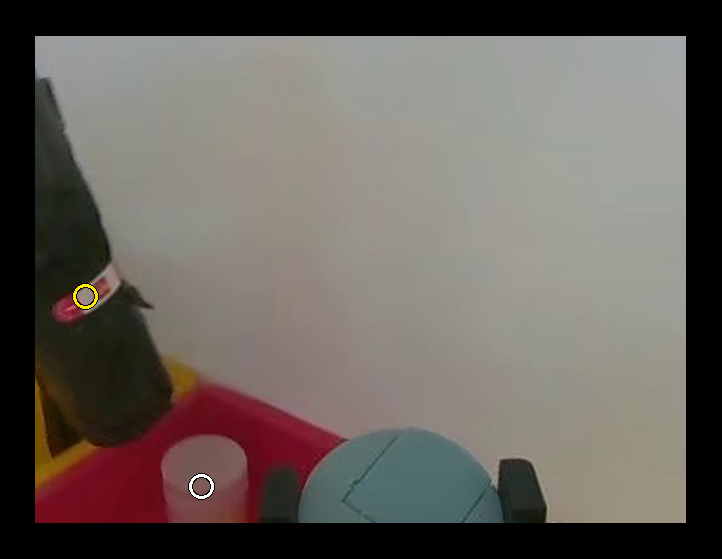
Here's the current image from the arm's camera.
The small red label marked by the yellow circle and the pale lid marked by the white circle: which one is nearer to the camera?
the small red label
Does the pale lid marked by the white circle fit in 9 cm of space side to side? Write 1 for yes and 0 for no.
1
